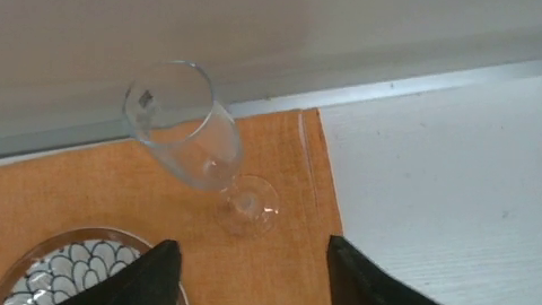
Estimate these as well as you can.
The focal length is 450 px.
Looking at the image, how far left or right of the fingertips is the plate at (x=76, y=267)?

Relative to the jaws, the side-to-side position of the plate at (x=76, y=267) is 18.2 cm to the left.

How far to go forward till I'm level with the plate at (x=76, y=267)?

Moving straight along its axis, the tool tip reaches the level of the plate at (x=76, y=267) after 14.0 cm.

